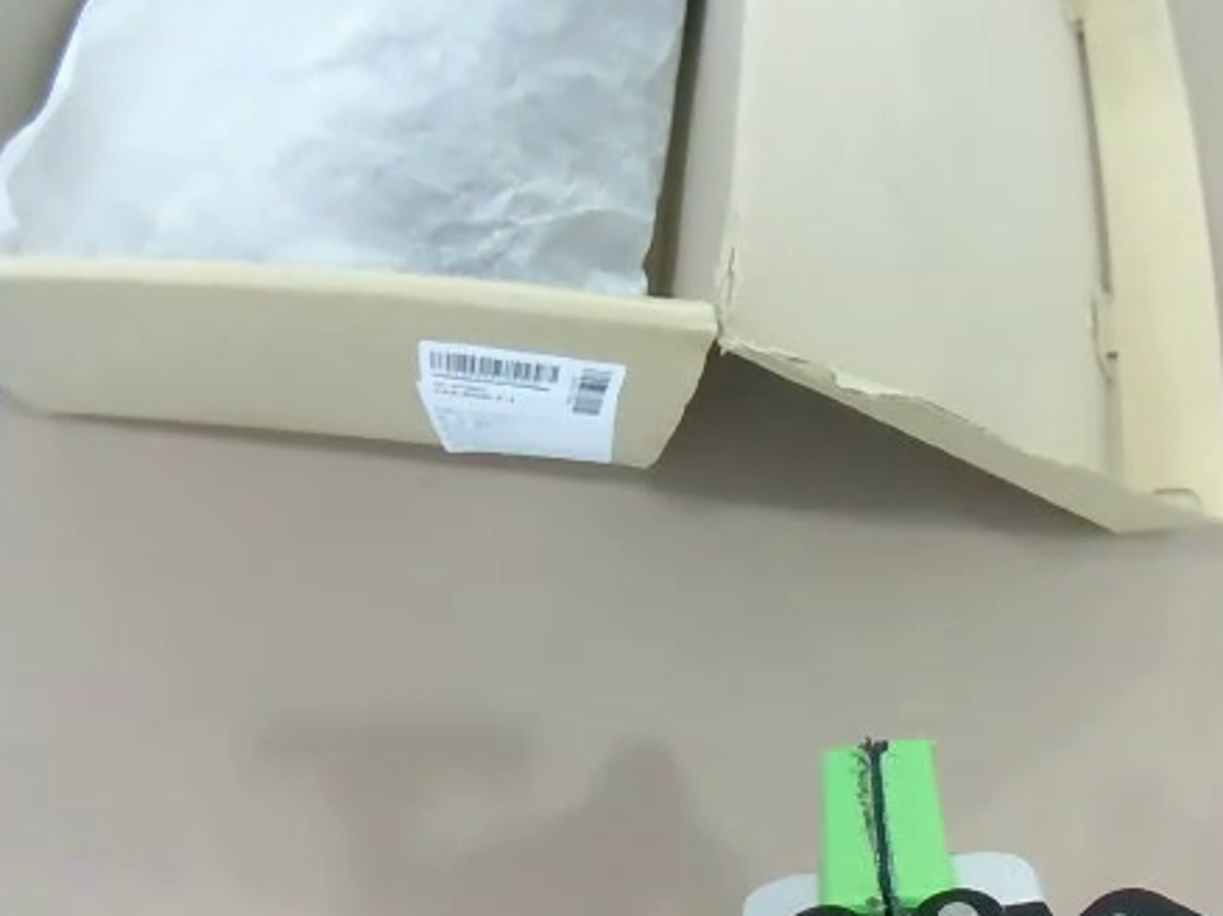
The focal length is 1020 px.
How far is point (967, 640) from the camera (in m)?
0.34
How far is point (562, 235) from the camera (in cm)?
27.4
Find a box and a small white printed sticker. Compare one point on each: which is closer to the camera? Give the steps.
Box: pixel (934, 202), depth ~ 28.3 cm
Small white printed sticker: pixel (492, 400), depth ~ 24.8 cm
Compare the depths: 24.8 < 28.3
Closer to the camera: small white printed sticker
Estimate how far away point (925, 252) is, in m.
0.28
